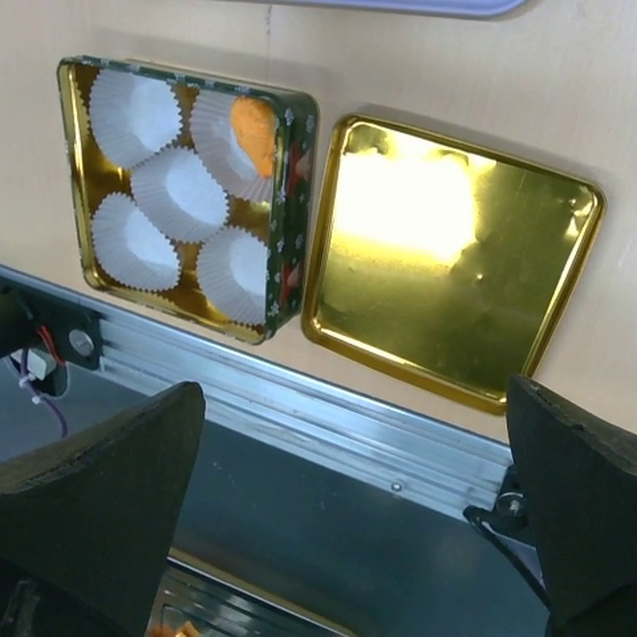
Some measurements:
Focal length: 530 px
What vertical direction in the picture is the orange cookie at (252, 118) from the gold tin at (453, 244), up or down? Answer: Up
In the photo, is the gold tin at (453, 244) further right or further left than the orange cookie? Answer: Right
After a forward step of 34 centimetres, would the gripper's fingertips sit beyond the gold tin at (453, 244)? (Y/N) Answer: Y
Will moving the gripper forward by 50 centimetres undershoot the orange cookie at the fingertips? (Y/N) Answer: N
